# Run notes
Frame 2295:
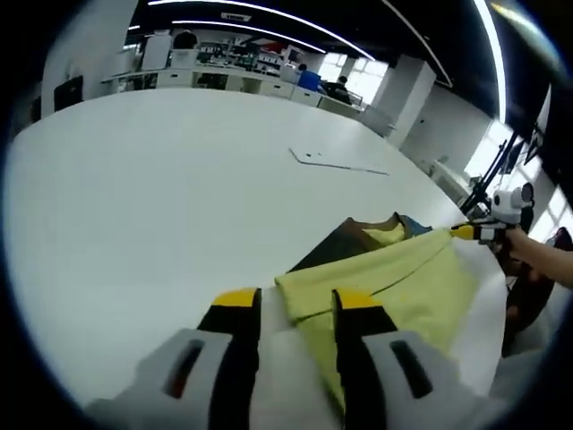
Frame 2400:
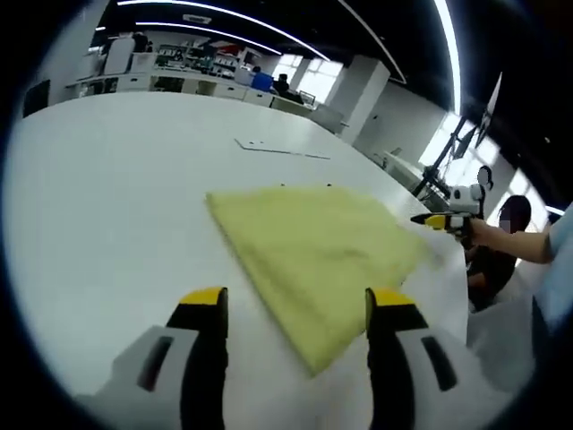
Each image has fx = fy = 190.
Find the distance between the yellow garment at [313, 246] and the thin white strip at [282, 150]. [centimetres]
29.0 centimeters.
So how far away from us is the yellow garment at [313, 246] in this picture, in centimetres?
21.5 centimeters.
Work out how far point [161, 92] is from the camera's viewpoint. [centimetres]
52.9 centimeters.
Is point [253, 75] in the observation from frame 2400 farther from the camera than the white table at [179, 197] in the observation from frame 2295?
Yes.
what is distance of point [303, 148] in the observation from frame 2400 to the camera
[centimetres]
52.6 centimeters.
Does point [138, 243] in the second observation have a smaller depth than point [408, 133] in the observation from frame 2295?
Yes.
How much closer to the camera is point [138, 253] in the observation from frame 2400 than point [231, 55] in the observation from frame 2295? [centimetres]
371.0 centimeters.
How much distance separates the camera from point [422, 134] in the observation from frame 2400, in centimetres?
366.1 centimeters.
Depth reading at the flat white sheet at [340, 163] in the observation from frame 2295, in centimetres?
38.1 centimeters.
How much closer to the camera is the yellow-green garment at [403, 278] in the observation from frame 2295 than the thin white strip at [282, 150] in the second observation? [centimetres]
25.6 centimeters.
